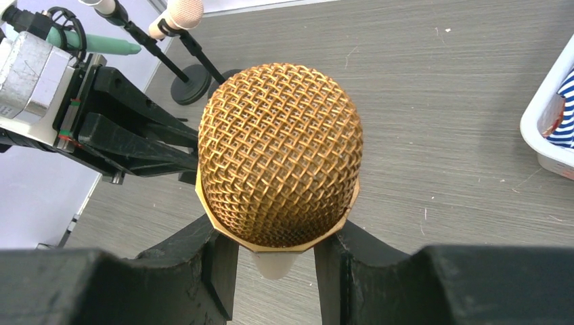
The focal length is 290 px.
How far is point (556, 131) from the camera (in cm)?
30.6
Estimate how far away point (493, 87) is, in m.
0.430
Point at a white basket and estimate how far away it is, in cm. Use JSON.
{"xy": [545, 106], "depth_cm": 29.9}
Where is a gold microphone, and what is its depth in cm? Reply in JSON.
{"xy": [281, 128], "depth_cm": 7.6}
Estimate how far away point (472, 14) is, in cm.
49.2
